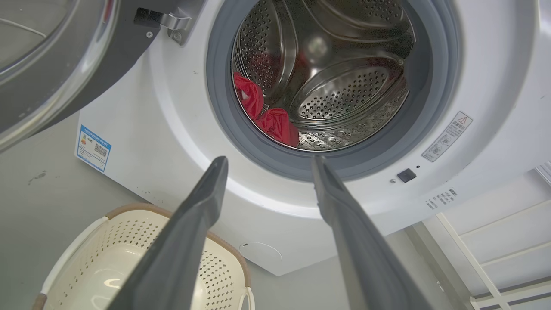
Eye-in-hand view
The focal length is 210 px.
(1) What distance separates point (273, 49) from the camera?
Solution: Roughly 65.0cm
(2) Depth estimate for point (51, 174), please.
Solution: Roughly 44.4cm
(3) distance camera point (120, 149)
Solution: Roughly 42.2cm
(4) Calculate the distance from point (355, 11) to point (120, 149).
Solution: Roughly 64.0cm
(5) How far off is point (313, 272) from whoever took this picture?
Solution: Roughly 74.1cm
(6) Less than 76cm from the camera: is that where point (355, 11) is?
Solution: Yes
